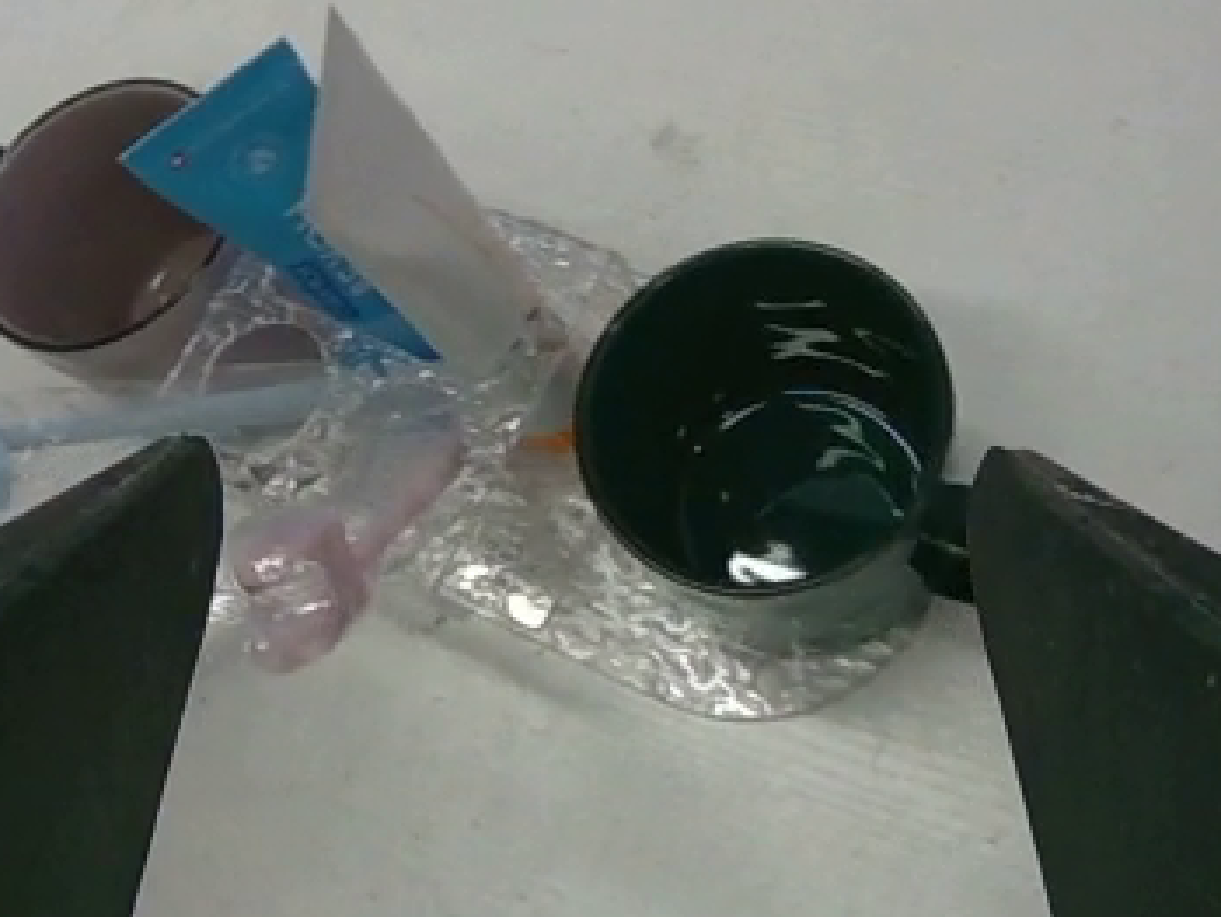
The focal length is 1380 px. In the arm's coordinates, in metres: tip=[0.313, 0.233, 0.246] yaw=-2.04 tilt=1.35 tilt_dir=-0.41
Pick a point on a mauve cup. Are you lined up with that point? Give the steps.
Mauve cup: pixel (92, 273)
Going straight down, the gripper lands at: (853, 788)
Gap right in the picture: about -0.226 m
Gap up in the picture: about 0.161 m
Picture right, in the arm's axes = (cos(yaw), sin(yaw)) = (cos(-2.04), sin(-2.04)) = (-0.452, -0.892)
Picture up, in the arm's axes = (-sin(yaw), cos(yaw)) = (0.892, -0.452)
Move = gap right * picture right + gap up * picture up = -0.226 * (-0.452, -0.892) + 0.161 * (0.892, -0.452) = (0.246, 0.129) m
Target = tip + move = (0.313, 0.233) + (0.246, 0.129) = (0.559, 0.362) m
Distance to move = sqrt(0.246^2 + 0.129^2) = 0.278 m
Lined up (within 0.02 m)? 0.278 >= 0.02, so no
